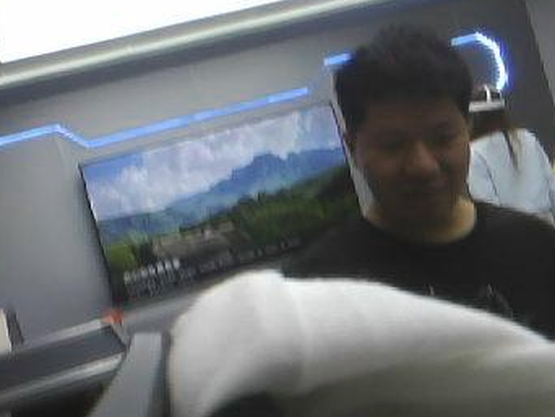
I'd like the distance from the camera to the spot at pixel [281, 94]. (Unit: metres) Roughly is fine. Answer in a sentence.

From where the picture was taken, the spot at pixel [281, 94] is about 5.13 metres away.

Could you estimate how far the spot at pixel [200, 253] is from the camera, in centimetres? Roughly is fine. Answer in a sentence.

The spot at pixel [200, 253] lies at roughly 482 centimetres from the camera.

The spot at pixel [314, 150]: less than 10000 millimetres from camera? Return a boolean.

true

